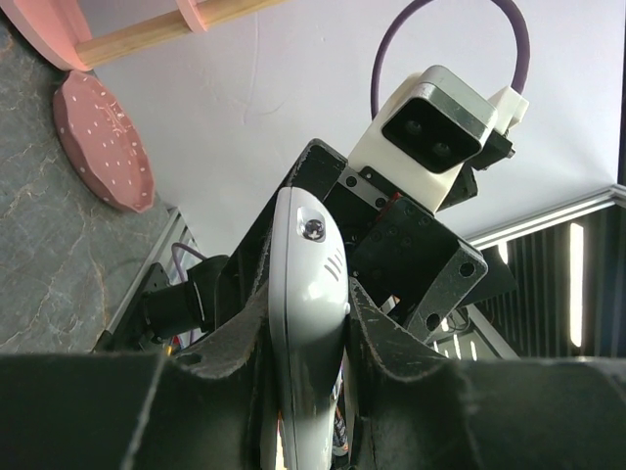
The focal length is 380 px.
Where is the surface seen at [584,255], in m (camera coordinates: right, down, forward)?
(1.978, 0.143, 2.831)

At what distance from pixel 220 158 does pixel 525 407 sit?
74.3 cm

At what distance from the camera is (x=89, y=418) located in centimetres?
3.1

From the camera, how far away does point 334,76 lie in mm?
690

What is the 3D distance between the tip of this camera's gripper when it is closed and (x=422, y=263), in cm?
8.9

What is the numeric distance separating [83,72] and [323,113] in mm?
386

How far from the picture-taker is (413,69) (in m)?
0.702

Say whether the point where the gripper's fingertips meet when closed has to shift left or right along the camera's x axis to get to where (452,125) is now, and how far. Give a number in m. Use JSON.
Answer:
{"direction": "right", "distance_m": 0.064}

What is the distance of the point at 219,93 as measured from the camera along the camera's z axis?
26.49 inches

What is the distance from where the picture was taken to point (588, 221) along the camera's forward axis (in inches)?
110.01

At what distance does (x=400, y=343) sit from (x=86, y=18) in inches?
28.65

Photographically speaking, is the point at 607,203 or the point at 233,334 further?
the point at 607,203

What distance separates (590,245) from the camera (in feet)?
9.234

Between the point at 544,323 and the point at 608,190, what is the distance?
3.158 meters

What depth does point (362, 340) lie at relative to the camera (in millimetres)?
87

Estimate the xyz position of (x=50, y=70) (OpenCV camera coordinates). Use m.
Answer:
(-0.330, -0.204, 0.466)

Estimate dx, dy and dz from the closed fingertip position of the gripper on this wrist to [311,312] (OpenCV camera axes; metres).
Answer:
(0.001, -0.002, -0.062)

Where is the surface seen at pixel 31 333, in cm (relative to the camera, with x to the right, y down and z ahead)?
(-23.5, 8.0, 31.0)

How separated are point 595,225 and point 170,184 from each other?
304.0 cm

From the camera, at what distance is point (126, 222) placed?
53.2 centimetres

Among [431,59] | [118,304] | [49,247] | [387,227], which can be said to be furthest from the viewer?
[431,59]

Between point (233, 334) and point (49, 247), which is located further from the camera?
point (49, 247)

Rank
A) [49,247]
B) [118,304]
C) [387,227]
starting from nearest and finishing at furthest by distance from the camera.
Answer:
[387,227] → [49,247] → [118,304]

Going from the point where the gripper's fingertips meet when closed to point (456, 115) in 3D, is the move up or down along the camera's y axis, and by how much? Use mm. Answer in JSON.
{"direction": "up", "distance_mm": 75}

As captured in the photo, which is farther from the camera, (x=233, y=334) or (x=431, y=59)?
(x=431, y=59)

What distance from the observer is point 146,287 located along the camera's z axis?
503 mm

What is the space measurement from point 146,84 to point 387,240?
0.606m
